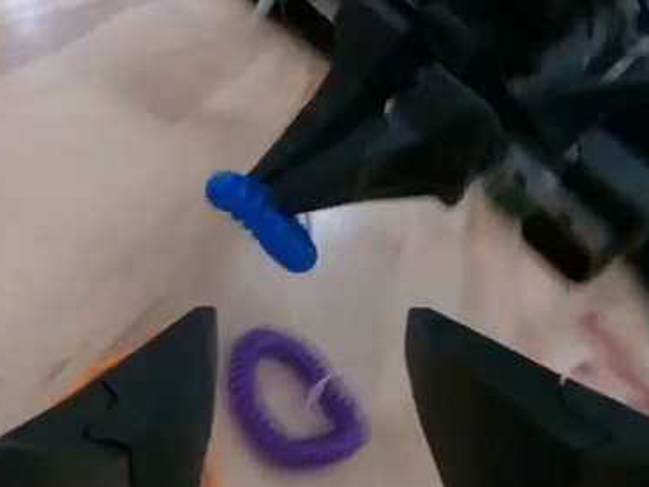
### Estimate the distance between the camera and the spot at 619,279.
50.8 cm

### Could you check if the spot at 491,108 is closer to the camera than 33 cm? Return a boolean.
true

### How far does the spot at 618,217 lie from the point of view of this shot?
18.8 cm

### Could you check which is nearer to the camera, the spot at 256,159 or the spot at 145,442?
the spot at 145,442

